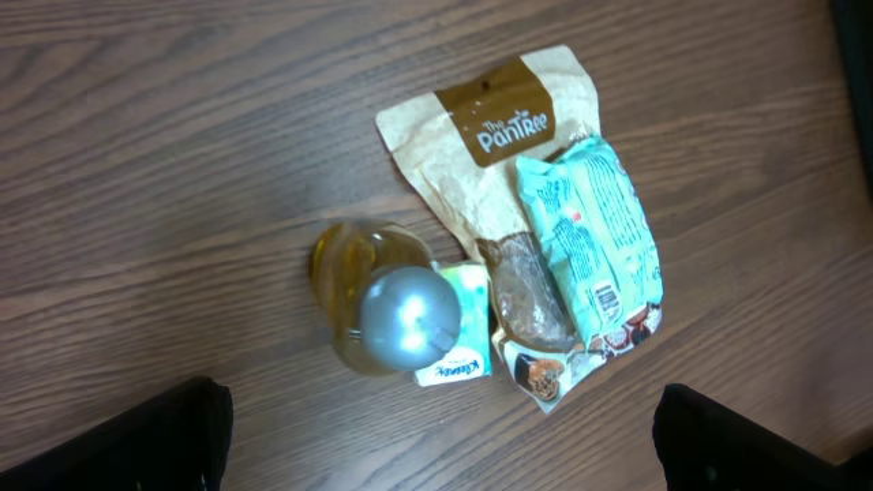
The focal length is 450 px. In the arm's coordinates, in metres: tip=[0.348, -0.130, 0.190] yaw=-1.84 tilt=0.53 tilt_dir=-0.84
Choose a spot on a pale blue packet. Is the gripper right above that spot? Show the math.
Pale blue packet: at (583, 209)
Spot straight below the gripper: (399, 362)
Error right in the image: about 0.143 m
Error up in the image: about 0.056 m
Image right, in the arm's axes = (cos(yaw), sin(yaw)) = (cos(-1.84), sin(-1.84)) = (-0.266, -0.964)
Image up, in the arm's axes = (-sin(yaw), cos(yaw)) = (0.964, -0.266)
Move = error right * image right + error up * image up = 0.143 * (-0.266, -0.964) + 0.056 * (0.964, -0.266) = (0.016, -0.153) m
Goal = tip + move = (0.348, -0.130) + (0.016, -0.153) = (0.364, -0.283) m
Length of the move = sqrt(0.016^2 + (-0.153)^2) = 0.154 m
Lined up (within 0.02 m)? 0.154 >= 0.02, so no
